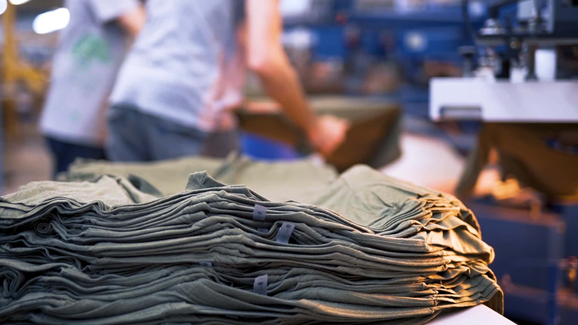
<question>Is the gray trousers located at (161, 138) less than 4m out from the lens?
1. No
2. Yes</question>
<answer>2</answer>
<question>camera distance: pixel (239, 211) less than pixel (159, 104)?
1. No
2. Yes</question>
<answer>2</answer>
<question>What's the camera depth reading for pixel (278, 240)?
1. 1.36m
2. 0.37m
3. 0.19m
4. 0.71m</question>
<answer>1</answer>
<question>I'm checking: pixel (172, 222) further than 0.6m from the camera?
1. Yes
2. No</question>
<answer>1</answer>
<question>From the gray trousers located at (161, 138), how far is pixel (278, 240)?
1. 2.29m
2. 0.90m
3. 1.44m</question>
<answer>2</answer>
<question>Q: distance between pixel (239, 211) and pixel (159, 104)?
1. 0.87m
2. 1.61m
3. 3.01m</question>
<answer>1</answer>
